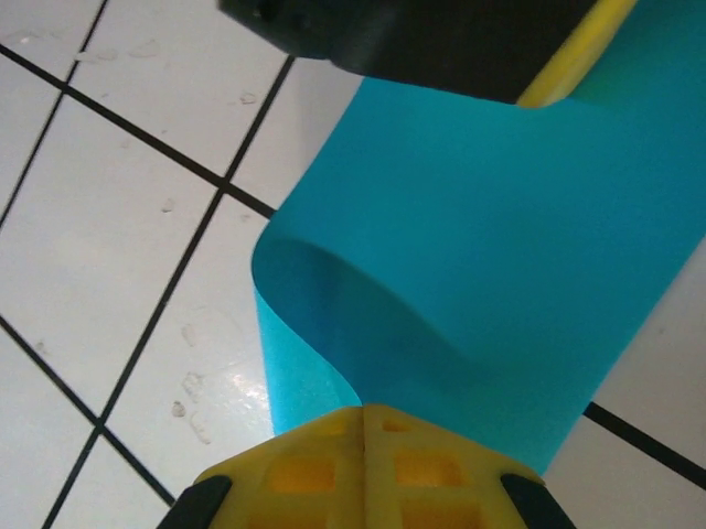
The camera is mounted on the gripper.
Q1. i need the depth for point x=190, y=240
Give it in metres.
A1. 0.153 metres

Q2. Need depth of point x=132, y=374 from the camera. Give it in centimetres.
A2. 15.6 centimetres

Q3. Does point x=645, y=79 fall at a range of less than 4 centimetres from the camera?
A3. nope

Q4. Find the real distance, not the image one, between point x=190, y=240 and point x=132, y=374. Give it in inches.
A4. 2.1 inches

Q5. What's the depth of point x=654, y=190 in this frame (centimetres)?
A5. 10.2 centimetres

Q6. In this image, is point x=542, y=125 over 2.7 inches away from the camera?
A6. yep

